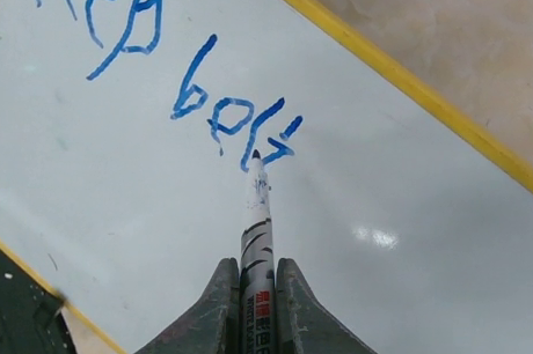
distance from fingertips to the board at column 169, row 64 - 116 mm
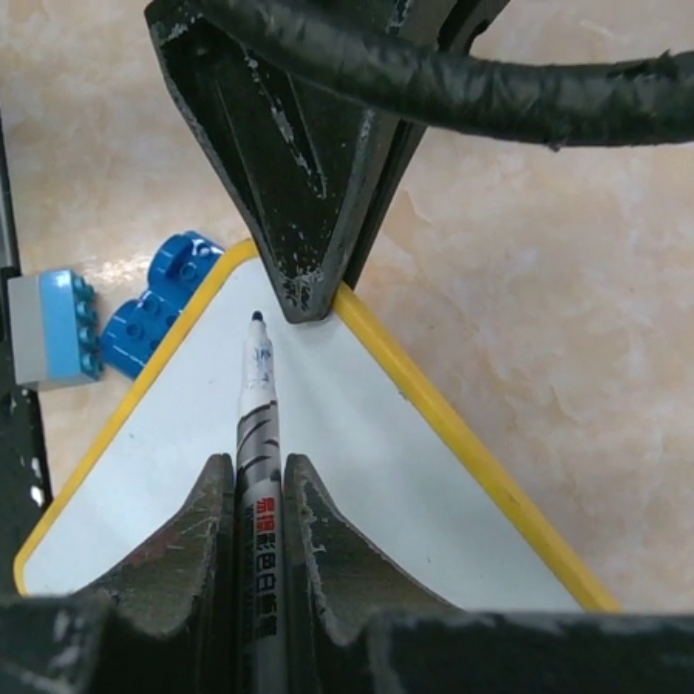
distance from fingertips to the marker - 47 mm
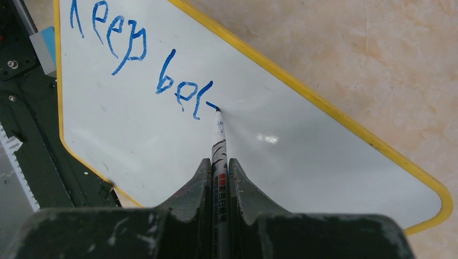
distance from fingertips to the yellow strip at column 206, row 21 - 96 mm
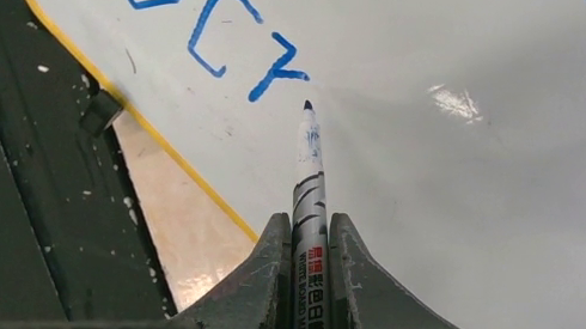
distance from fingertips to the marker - 46 mm
